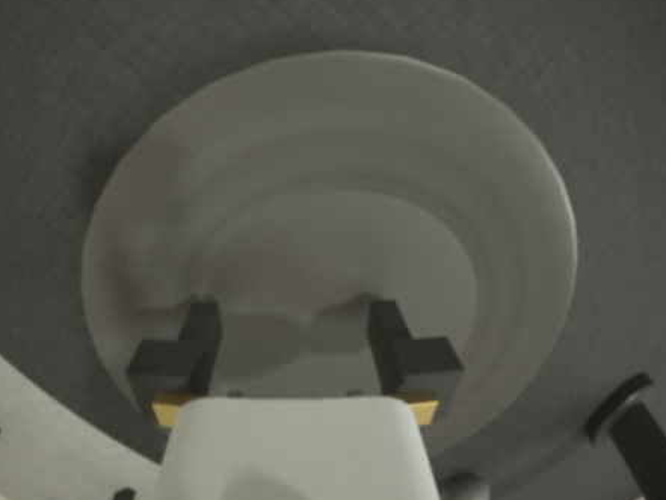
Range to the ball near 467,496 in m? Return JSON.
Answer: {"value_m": 0.231}
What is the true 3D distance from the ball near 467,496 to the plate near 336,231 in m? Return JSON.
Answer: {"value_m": 0.259}
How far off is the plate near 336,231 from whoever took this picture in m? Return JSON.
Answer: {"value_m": 0.141}
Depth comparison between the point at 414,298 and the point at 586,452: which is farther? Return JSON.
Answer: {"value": "point at 586,452"}
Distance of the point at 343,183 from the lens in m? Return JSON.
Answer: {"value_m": 0.131}
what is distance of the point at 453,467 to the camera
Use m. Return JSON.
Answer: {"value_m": 0.250}
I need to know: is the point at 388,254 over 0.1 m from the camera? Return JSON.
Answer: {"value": true}
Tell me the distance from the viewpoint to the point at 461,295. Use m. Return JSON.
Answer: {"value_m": 0.162}
